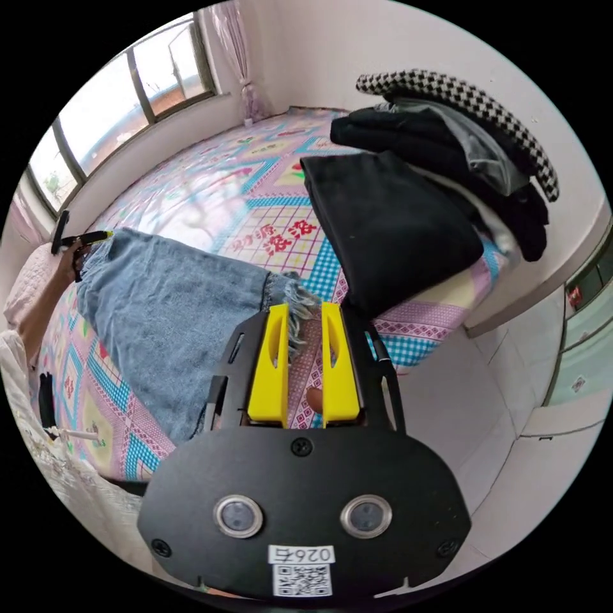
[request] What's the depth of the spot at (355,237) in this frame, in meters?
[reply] I'd estimate 0.212 meters.
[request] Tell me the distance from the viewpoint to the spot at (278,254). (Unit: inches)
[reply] It's about 10.0 inches away.
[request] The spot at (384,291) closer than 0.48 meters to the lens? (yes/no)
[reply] yes
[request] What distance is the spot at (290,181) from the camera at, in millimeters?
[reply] About 352 millimeters.
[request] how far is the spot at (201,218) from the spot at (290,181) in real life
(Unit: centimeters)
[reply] approx 21.9 centimeters
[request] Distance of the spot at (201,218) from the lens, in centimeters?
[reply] It's about 33.1 centimeters away.
